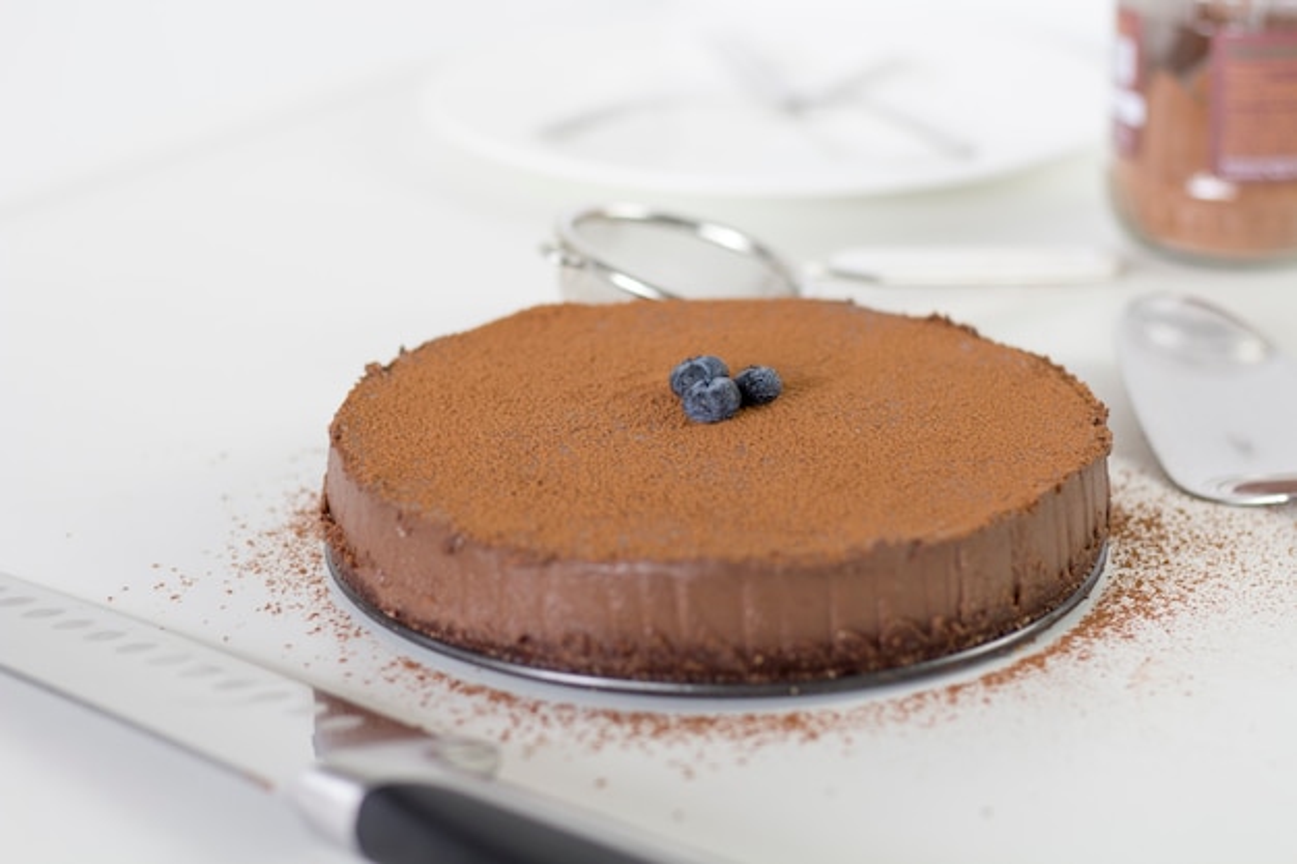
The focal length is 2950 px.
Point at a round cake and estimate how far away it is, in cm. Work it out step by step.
Position in the image: (722, 510)
Edge pixels: (324, 492), (1107, 492)
Apparent size = 1107 - 324 = 783 px
Real size ≈ 20.5 cm
Depth = focal length * real size / apparent size = 2950 * 20.5 / 783 = 77.2 cm
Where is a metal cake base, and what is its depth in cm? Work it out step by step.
Position in the image: (730, 686)
Edge pixels: (363, 612), (1097, 581)
Apparent size = sqrt((1097 - 363)^2 + (612 - 581)^2) = 735 px
Real size ≈ 18.9 cm
Depth = focal length * real size / apparent size = 2950 * 18.9 / 735 = 75.9 cm
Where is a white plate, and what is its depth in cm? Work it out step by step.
Position in the image: (761, 144)
Edge pixels: (425, 112), (1103, 106)
Apparent size = sqrt((1103 - 425)^2 + (112 - 106)^2) = 678 px
Real size ≈ 28.7 cm
Depth = focal length * real size / apparent size = 2950 * 28.7 / 678 = 124.9 cm
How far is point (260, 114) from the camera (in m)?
1.329
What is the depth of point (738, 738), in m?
0.727
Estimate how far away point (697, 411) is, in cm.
80.2
